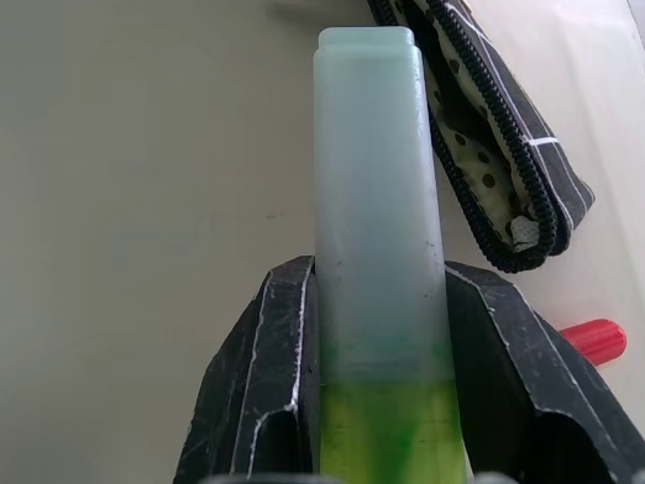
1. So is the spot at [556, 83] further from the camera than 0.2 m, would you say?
Yes
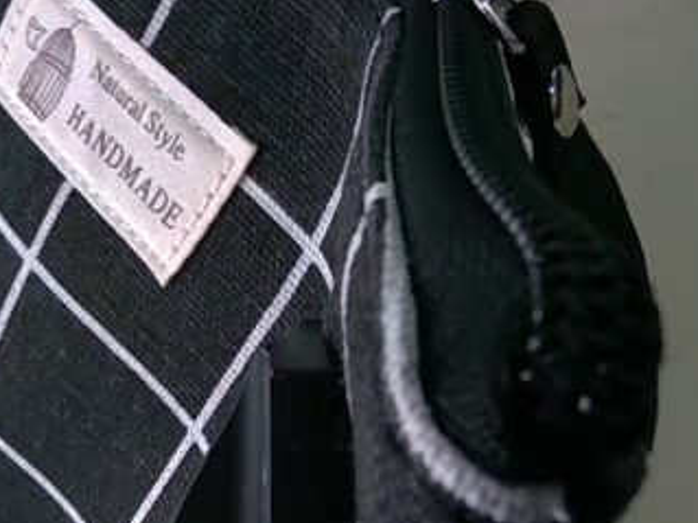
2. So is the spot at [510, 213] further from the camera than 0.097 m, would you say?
No
